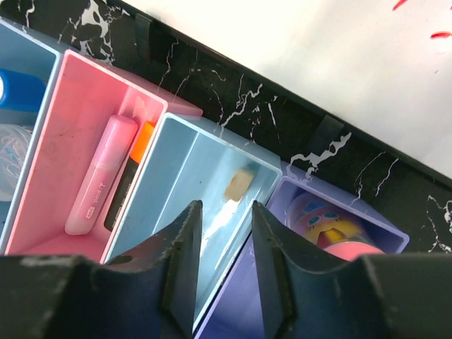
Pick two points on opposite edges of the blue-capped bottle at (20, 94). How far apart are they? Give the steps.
True size ≈ 2.6 cm
Edge pixels: (18, 110), (23, 74)
Apparent size = √((23 − 18)² + (110 − 74)²) = 36 px
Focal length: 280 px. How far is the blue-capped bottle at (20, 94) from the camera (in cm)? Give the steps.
Depth = focal length × true size / apparent size = 280 × 2.6 / 36 = 20.2 cm
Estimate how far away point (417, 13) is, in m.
0.127
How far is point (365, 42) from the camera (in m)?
0.144
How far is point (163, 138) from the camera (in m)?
0.168
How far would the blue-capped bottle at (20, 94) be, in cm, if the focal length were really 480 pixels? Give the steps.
Depth = focal length × true size / apparent size = 480 × 2.6 / 36 = 34.7 cm
